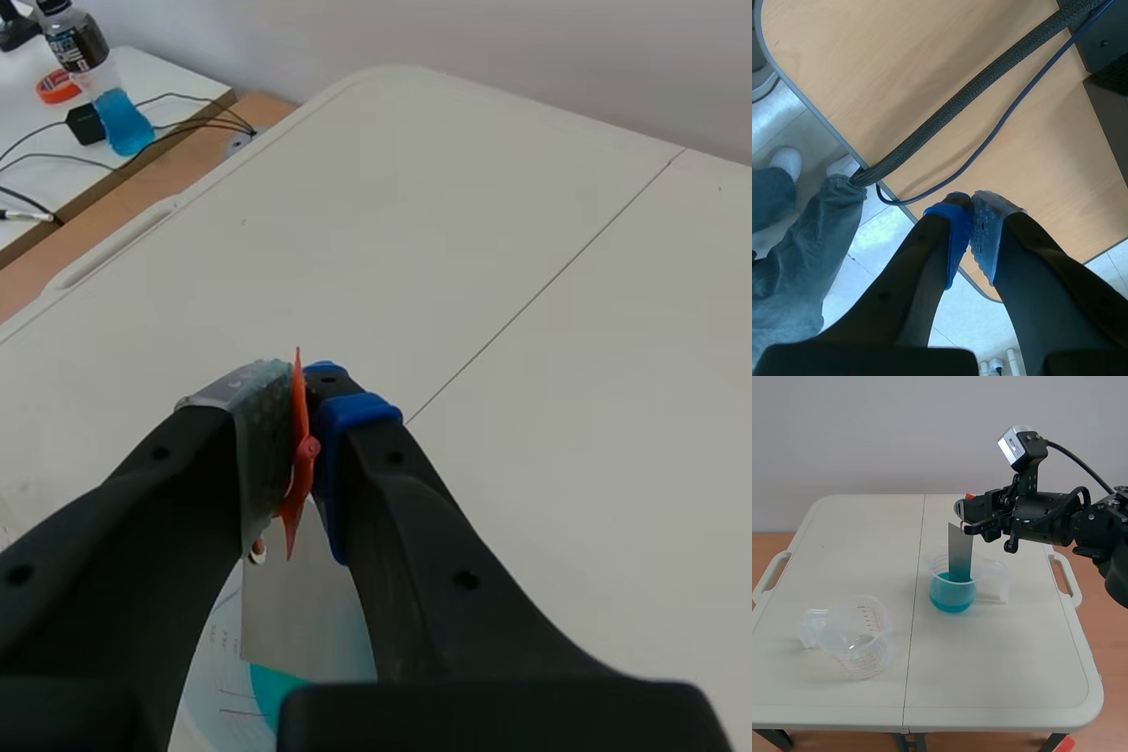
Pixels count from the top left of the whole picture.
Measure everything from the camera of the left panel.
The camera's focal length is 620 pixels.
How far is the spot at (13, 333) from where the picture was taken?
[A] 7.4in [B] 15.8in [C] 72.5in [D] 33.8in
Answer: B
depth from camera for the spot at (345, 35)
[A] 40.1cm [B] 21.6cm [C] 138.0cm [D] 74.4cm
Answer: D
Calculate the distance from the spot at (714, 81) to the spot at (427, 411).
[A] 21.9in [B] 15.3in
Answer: B
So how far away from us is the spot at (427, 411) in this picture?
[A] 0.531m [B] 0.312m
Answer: B
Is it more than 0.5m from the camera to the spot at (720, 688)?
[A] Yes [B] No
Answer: B
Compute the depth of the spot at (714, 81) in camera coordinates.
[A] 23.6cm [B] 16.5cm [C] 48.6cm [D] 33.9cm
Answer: C
